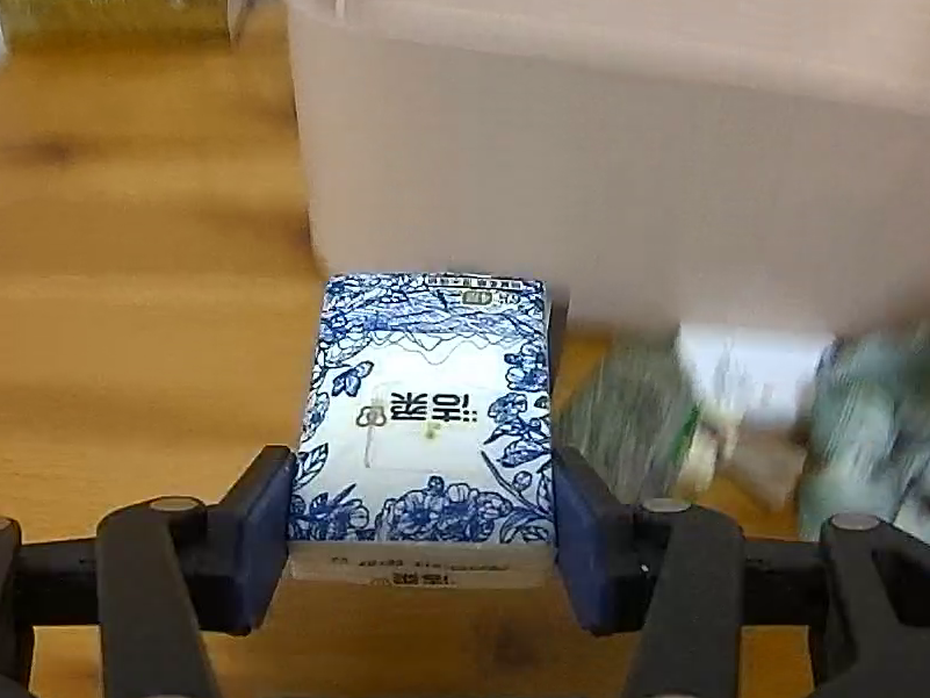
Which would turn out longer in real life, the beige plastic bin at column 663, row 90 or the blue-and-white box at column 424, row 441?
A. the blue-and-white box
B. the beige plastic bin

B. the beige plastic bin

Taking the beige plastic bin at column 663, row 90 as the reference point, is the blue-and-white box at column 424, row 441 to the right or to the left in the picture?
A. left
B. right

A. left

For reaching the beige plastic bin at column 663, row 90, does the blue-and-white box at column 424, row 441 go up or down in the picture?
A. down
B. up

B. up

